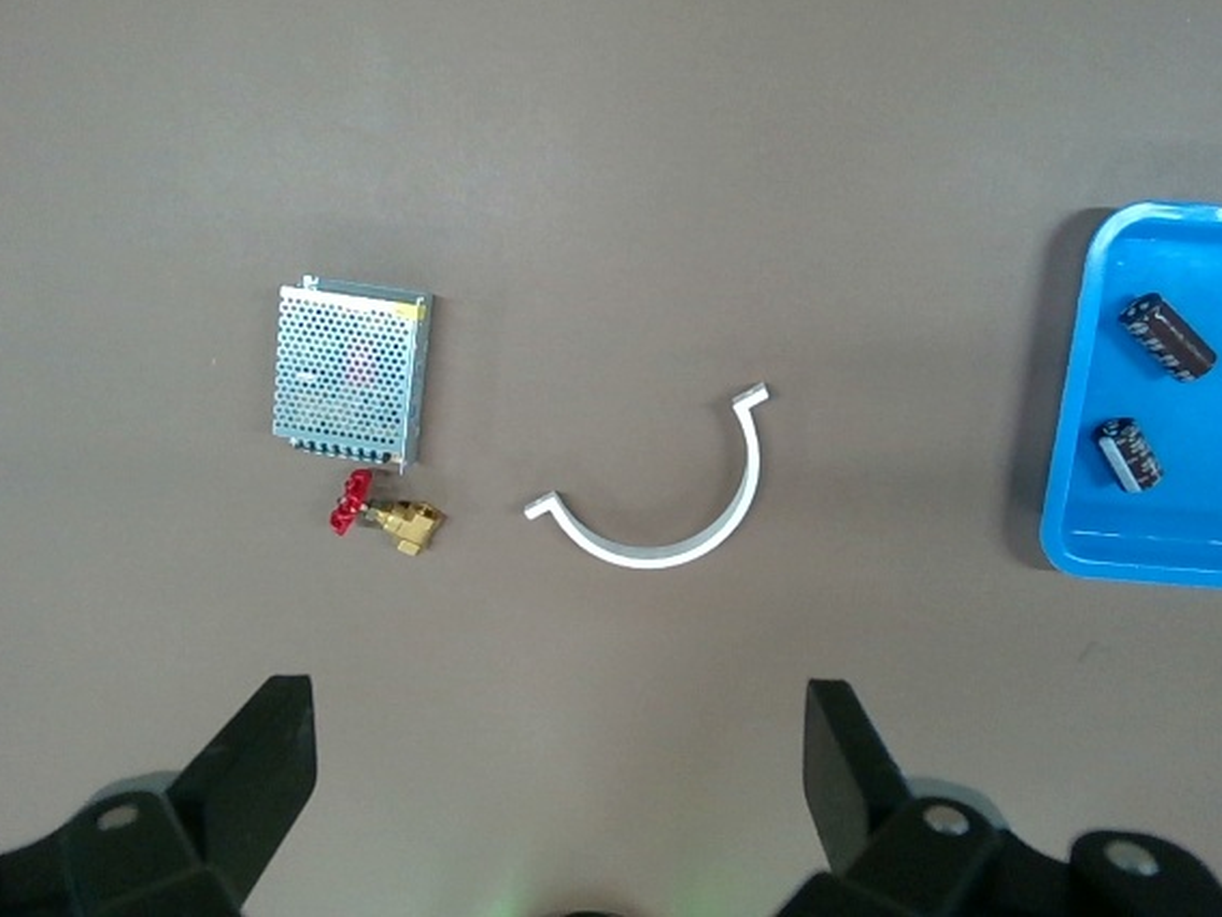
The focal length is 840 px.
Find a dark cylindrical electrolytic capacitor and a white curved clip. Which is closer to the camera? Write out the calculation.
Dark cylindrical electrolytic capacitor: at (1152, 319), depth ~ 55.9 cm
White curved clip: at (698, 545), depth ~ 61.8 cm
Compare the depths: 55.9 < 61.8
Closer: dark cylindrical electrolytic capacitor
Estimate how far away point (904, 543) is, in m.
0.630
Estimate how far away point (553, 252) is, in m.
0.604
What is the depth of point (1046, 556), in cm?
62.5
